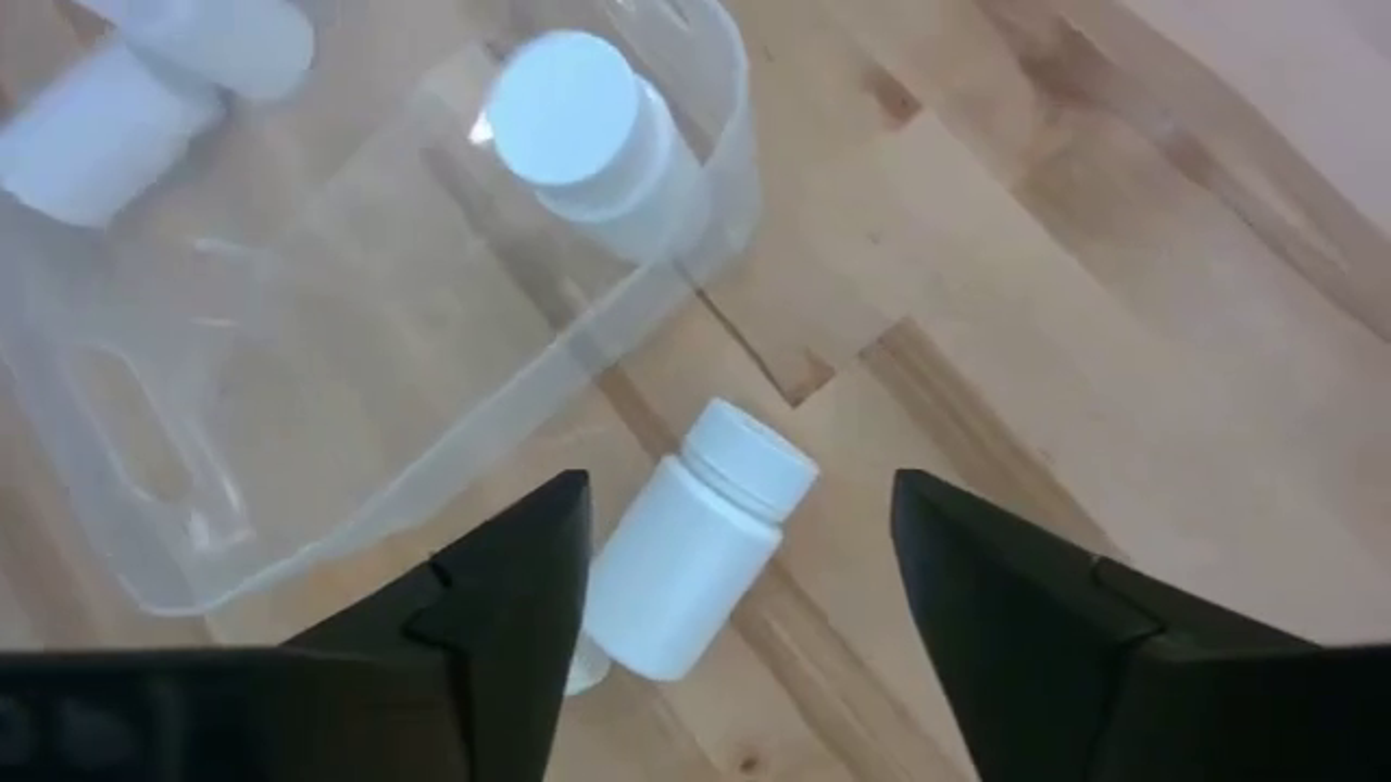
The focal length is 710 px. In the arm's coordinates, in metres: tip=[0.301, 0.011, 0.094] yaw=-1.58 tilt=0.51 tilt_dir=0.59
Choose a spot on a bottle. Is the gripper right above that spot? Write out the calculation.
Bottle: pixel (683, 557)
Where the gripper would land: (835, 468)
Offset right in the image ≈ -0.035 m
Offset up in the image ≈ -0.021 m
Image right, in the arm's axes = (cos(yaw), sin(yaw)) = (cos(-1.58), sin(-1.58)) = (-0.009, -1.000)
Image up, in the arm's axes = (-sin(yaw), cos(yaw)) = (1.000, -0.009)
Move = offset right × image right + offset up × image up = -0.035 × (-0.009, -1.000) + (-0.021) × (1.000, -0.009) = (-0.021, 0.035) m
Goal = tip + move = (0.301, 0.011) + (-0.021, 0.035) = (0.280, 0.046) m
Length of the move = √((-0.021)² + 0.035²) = 0.041 m
Lined up (within 0.02 m)? 0.041 ≥ 0.02, so no
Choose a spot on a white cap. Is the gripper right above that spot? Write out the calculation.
White cap: pixel (742, 457)
Where the gripper would land: (835, 468)
Offset right in the image ≈ -0.020 m
Offset up in the image ≈ 0.005 m
Image right, in the arm's axes = (cos(yaw), sin(yaw)) = (cos(-1.58), sin(-1.58)) = (-0.009, -1.000)
Image up, in the arm's axes = (-sin(yaw), cos(yaw)) = (1.000, -0.009)
Move = offset right × image right + offset up × image up = -0.020 × (-0.009, -1.000) + 0.005 × (1.000, -0.009) = (0.005, 0.020) m
Goal = tip + move = (0.301, 0.011) + (0.005, 0.020) = (0.306, 0.031) m
Length of the move = √(0.005² + 0.020²) = 0.021 m
Lined up (within 0.02 m)? 0.021 ≥ 0.02, so no
